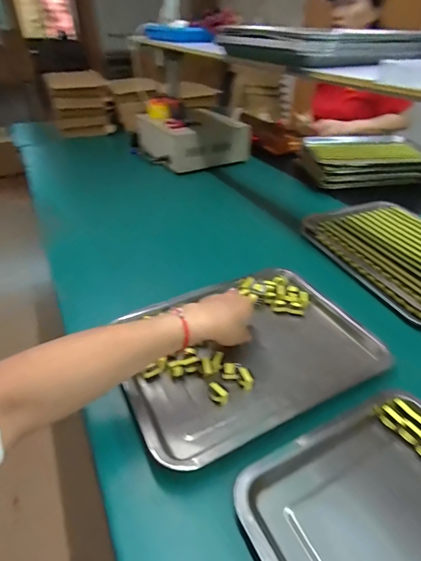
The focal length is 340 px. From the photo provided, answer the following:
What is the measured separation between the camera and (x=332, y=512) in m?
0.362

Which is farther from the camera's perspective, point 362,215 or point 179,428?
point 362,215

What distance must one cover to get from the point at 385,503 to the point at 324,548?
0.299 feet

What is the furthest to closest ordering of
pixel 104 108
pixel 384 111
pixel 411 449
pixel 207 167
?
pixel 104 108 > pixel 384 111 > pixel 207 167 > pixel 411 449

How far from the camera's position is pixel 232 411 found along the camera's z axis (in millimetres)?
441

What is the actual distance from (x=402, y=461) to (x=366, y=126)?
4.432 feet

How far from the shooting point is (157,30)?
98.1cm

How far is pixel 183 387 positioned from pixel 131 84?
144.7 centimetres

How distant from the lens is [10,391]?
31.7cm

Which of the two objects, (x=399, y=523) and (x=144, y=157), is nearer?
(x=399, y=523)

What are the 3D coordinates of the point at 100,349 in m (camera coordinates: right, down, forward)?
(-0.117, 0.073, 0.357)

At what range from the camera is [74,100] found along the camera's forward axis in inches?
54.17

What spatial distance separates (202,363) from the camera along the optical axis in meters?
0.479

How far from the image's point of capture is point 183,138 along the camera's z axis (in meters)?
1.102

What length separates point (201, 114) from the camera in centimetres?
131.7

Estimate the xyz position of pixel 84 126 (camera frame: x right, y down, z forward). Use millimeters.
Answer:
(-579, -711, 1546)

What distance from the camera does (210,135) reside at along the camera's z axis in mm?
1110

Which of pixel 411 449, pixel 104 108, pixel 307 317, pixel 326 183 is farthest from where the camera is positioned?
pixel 104 108

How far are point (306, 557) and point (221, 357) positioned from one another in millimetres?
242

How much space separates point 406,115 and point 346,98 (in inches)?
9.63

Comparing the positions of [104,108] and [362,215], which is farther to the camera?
[104,108]

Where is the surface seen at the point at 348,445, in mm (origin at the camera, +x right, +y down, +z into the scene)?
(169, 202, 412)
